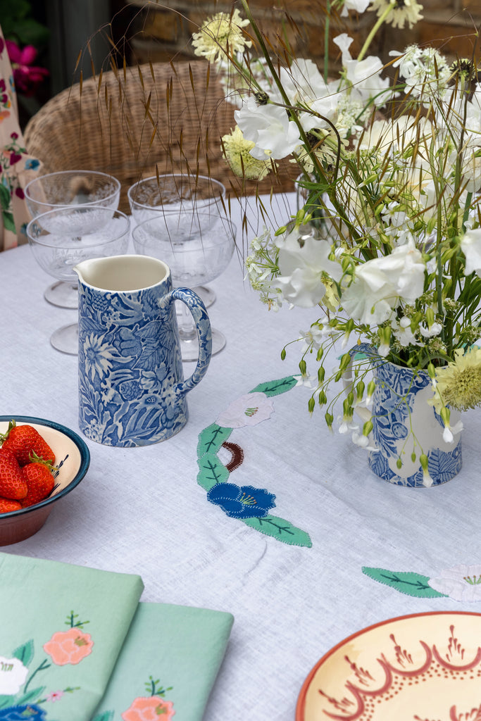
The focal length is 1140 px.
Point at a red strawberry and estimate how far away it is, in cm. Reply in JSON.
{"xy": [37, 481], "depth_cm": 89.5}
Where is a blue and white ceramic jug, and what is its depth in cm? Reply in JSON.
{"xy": [133, 350], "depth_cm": 96.3}
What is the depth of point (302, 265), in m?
0.828
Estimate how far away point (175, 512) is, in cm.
93.8
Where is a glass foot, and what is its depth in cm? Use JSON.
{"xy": [194, 346], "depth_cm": 114.8}
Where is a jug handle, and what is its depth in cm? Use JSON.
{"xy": [201, 335], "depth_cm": 97.4}
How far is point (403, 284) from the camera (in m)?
0.776
